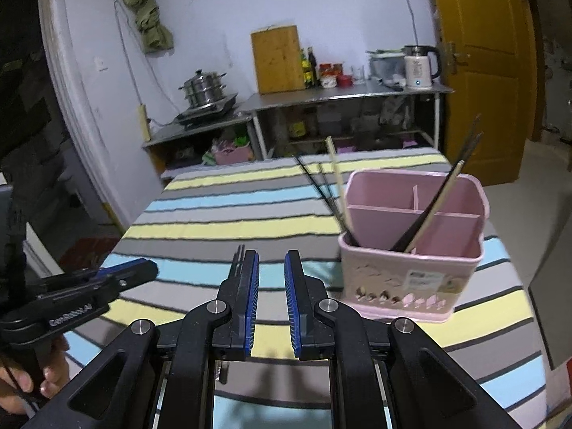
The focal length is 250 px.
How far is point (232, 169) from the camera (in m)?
0.681
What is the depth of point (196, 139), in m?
1.536
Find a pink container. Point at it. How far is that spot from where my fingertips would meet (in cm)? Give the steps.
Where the fingertips would meet: pixel (271, 263), depth ≈ 12.9 cm
Pink container: pixel (230, 156), depth ≈ 136.6 cm
Ahead = object depth − fingertip depth = 136.6 − 12.9 = 123.7 cm
Right of the fingertips ≈ -22.2 cm
Down from the fingertips ≈ -25.8 cm
Straight-line distance = √(ahead² + right² + down²) = √(123.7² + (-22.2)² + (-25.8)²) = 128.3 cm
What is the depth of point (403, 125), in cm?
139.1
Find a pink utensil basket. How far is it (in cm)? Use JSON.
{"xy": [421, 284], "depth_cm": 19.5}
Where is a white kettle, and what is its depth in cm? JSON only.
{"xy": [419, 76], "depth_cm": 96.0}
